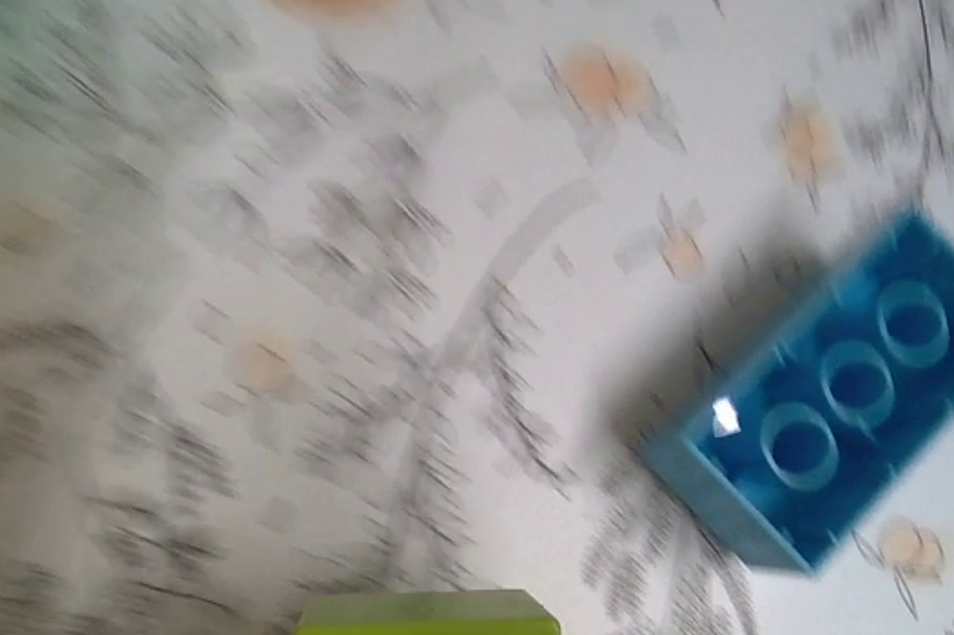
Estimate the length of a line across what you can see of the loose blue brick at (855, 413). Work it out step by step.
Actual size ≈ 3.2 cm
Opposite edges: (778, 331), (906, 467)
Size in pixels = sqrt((906 - 778)^2 + (467 - 331)^2) = 187 px
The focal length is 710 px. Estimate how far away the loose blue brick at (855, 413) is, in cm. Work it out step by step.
Distance from the camera = focal length * actual size / size in pixels = 710 * 3.2 / 187 = 12.1 cm
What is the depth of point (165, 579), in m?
0.130
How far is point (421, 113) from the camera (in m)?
0.147
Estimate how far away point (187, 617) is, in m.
0.130
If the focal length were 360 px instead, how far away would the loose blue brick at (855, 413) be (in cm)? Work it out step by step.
Distance from the camera = focal length * actual size / size in pixels = 360 * 3.2 / 187 = 6.2 cm
